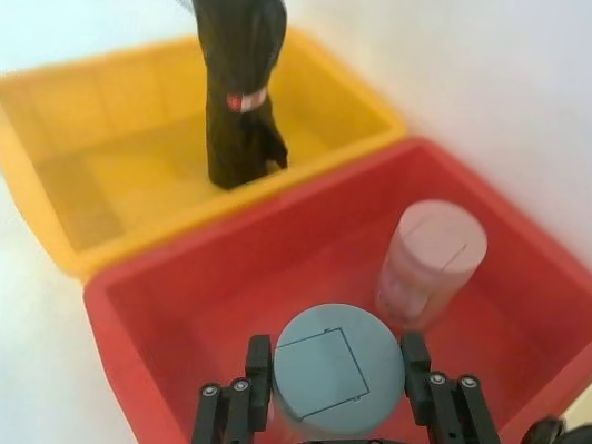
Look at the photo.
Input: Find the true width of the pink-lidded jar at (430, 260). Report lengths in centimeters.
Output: 5 centimeters.
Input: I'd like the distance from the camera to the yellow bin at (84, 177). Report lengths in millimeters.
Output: 334 millimeters.
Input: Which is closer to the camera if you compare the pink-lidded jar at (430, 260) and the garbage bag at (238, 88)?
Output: The pink-lidded jar.
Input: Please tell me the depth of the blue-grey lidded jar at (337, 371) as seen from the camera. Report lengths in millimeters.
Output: 162 millimeters.
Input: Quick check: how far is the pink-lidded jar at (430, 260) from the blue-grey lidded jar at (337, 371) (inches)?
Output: 4 inches.
